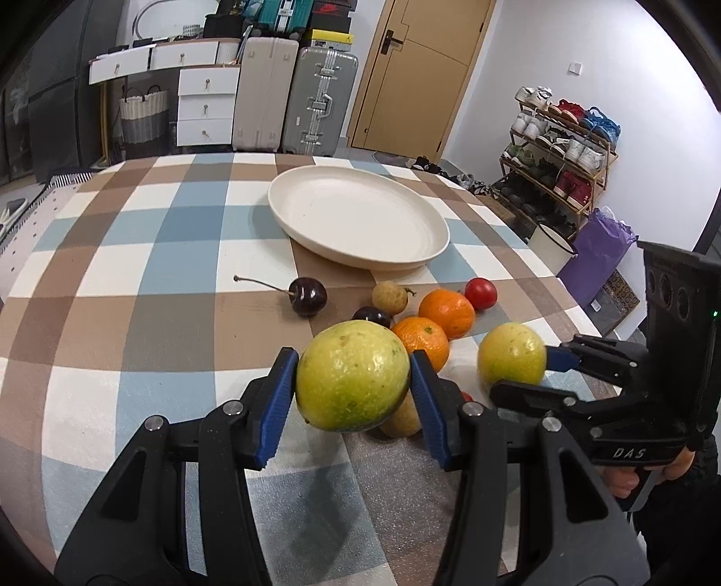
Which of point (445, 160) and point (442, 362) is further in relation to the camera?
point (445, 160)

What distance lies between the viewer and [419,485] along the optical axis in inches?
5.47

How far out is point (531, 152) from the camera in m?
1.537

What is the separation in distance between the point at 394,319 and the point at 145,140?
207.1 cm

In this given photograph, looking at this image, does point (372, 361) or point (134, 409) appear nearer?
point (372, 361)

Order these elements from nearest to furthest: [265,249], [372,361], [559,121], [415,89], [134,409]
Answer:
[372,361] < [134,409] < [265,249] < [559,121] < [415,89]

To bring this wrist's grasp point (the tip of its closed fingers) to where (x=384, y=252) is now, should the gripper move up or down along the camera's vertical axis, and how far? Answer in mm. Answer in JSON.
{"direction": "up", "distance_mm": 69}

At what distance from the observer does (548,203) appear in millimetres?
1510

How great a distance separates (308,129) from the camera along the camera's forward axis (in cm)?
165.3

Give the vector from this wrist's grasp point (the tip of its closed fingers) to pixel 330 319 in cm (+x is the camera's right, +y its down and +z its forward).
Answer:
(-1.7, -0.5, 9.6)

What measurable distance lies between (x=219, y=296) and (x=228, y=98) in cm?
179.1

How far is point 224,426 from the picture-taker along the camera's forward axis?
0.061m

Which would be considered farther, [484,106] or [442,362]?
[484,106]

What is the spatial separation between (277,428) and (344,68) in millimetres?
1940

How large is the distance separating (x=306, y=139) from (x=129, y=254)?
1.769 metres

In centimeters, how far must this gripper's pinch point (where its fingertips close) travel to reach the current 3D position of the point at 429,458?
10.2

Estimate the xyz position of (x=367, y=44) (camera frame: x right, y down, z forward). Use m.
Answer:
(0.126, -2.043, 1.726)

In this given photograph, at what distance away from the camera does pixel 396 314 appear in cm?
23.5

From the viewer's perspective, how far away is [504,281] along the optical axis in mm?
346

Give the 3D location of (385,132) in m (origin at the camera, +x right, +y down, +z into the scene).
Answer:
(0.326, -1.456, 2.404)

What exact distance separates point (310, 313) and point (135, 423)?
0.157m

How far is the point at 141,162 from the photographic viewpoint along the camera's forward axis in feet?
1.177

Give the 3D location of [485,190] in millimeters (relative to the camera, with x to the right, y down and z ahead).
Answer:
(1085, -751, 1997)

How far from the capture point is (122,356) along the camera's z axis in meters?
0.145

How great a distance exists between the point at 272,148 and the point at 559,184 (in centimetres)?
191.4

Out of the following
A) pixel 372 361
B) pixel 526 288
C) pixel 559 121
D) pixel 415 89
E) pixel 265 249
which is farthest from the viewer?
pixel 415 89

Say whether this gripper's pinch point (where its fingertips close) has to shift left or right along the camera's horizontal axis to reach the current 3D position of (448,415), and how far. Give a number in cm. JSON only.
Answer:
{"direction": "right", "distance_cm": 2.8}
